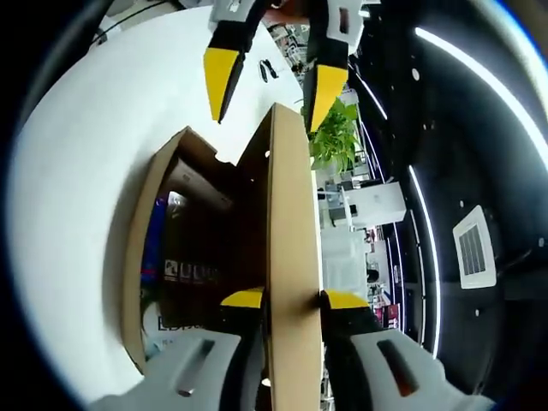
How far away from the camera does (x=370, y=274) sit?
8.499ft

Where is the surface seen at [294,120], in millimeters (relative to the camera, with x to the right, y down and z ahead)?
(9, -95, 178)

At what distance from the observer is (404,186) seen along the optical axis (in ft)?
14.752

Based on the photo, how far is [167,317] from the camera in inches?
5.65

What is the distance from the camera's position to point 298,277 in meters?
0.112

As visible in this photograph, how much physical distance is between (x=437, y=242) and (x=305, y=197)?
4359mm

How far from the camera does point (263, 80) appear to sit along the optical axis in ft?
2.204

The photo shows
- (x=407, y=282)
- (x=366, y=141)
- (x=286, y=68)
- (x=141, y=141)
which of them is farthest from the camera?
(x=366, y=141)

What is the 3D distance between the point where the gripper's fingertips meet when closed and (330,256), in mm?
990

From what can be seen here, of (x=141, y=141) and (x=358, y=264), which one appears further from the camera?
(x=358, y=264)

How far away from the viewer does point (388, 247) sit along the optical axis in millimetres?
5222

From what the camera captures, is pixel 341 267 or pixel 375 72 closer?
pixel 341 267

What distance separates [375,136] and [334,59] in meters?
6.300

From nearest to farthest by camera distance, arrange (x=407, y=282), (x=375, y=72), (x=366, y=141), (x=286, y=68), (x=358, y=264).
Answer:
(x=358, y=264) → (x=286, y=68) → (x=375, y=72) → (x=407, y=282) → (x=366, y=141)

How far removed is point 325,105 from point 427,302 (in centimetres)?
545.5

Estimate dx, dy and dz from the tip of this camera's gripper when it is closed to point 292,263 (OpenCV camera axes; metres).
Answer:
(-0.007, -0.020, -0.014)

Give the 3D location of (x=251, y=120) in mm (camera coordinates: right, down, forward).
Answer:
(-111, -285, 528)

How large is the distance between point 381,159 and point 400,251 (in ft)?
9.954

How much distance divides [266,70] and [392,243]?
602.9 cm

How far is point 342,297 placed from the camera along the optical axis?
9.1 centimetres

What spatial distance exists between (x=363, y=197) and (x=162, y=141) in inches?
228.45

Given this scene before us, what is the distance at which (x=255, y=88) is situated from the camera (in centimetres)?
59.4

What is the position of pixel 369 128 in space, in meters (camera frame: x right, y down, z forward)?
(2.798, -2.698, 5.165)

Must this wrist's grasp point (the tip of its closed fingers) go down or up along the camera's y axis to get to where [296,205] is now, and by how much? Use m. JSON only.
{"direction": "up", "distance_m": 0.058}

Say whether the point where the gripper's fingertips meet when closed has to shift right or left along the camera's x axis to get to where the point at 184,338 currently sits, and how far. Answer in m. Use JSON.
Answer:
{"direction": "left", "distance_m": 0.052}

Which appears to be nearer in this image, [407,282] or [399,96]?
[399,96]

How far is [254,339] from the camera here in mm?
60
